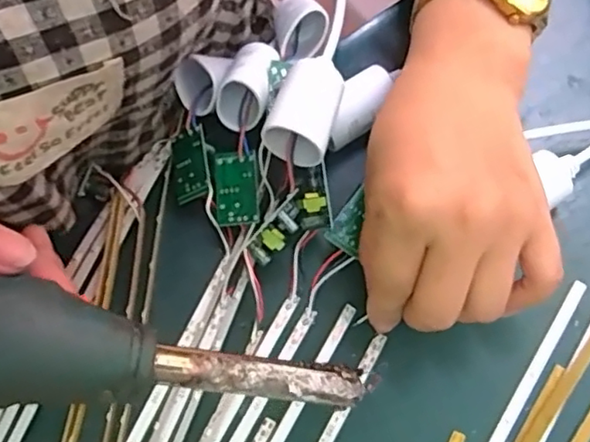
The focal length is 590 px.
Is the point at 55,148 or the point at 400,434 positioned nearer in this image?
the point at 55,148

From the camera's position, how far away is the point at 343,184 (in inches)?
12.01

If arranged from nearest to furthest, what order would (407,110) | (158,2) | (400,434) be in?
1. (158,2)
2. (407,110)
3. (400,434)

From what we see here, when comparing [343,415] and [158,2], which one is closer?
[158,2]

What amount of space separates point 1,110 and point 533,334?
0.238 meters

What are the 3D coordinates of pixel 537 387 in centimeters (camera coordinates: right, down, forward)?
(11.5, 7.9, 26.4)

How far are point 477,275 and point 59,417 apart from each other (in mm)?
198

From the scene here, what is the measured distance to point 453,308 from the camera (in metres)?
0.231

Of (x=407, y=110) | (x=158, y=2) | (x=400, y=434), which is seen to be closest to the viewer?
(x=158, y=2)

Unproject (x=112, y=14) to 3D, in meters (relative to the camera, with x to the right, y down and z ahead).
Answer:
(-0.059, -0.068, 0.211)

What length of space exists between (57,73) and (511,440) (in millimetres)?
237

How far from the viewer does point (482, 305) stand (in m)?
0.234

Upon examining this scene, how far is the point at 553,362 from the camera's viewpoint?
0.267 meters

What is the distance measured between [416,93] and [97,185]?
0.176 metres

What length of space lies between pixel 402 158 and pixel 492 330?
108 mm

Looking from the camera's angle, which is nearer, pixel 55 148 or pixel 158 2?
pixel 158 2

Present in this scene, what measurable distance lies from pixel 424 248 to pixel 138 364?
11.0cm

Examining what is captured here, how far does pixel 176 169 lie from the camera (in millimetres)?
315

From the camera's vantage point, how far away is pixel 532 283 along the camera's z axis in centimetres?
23.9

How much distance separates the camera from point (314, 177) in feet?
0.933

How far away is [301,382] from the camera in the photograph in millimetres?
221

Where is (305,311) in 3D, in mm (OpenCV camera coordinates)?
(6, 45, 290)

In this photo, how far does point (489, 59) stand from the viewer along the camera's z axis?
0.814 ft
